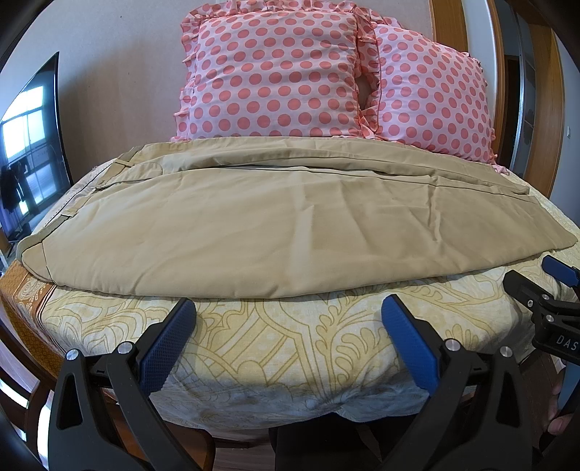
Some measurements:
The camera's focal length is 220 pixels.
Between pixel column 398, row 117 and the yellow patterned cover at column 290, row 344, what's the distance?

roughly 542 mm

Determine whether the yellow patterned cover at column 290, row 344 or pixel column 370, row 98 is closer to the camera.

the yellow patterned cover at column 290, row 344

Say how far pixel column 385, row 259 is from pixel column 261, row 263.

roughly 81 mm

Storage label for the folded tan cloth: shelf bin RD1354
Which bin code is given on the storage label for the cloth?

RD1354

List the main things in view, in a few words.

Pillows, tan cloth, bed, screen, gripper

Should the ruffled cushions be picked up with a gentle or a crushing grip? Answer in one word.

Gentle

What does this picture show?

A tan cloth lies across a bed with a patterned cover and two polka-dot pillows, with black gripper fingers in the foreground.

